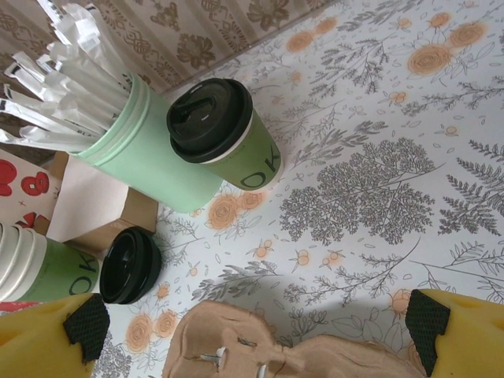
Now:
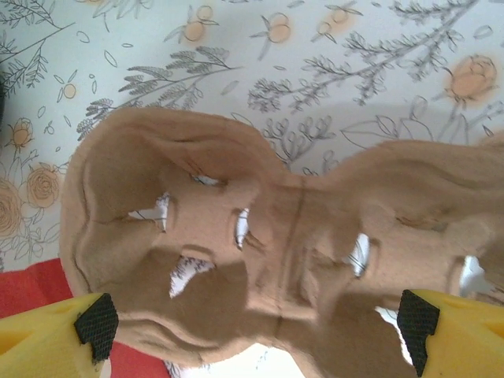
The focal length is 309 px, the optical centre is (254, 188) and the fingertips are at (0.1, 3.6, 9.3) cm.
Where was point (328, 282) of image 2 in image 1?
out of view
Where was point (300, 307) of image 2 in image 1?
out of view
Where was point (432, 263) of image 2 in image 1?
out of view
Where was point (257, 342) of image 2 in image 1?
out of view
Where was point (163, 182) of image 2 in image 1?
[222, 339]
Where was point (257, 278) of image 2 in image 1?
out of view
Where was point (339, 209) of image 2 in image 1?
[304, 368]
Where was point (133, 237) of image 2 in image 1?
[200, 371]
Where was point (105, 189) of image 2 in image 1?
[192, 339]
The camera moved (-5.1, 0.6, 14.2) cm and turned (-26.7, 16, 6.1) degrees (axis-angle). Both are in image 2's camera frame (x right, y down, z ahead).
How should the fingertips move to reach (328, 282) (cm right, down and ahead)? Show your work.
In image 1: out of view, so can't triangulate
Depth by eye ≈ 13.3 cm
Right of the camera = (x - centre x) * depth / focal length = (328 - 254) * 13.3 / 309 = 3.2 cm
Down from the camera = (y - centre y) * depth / focal length = (282 - 188) * 13.3 / 309 = 4.0 cm
Offset = (right, down, depth) - fingertips = (3.2, 4.0, 13.3) - (0.1, 3.6, 9.3) = (3.1, 0.4, 4.0) cm
Would closing now pinch that exact spot? no
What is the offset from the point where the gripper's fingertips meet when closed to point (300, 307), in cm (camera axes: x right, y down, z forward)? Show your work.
In image 1: out of view, so can't triangulate
Depth by eye ≈ 12.8 cm
Right of the camera = (x - centre x) * depth / focal length = (300 - 254) * 12.8 / 309 = 1.9 cm
Down from the camera = (y - centre y) * depth / focal length = (307 - 188) * 12.8 / 309 = 4.9 cm
Offset = (right, down, depth) - fingertips = (1.9, 4.9, 12.8) - (0.1, 3.6, 9.3) = (1.8, 1.3, 3.5) cm
Would closing now pinch that exact spot? no
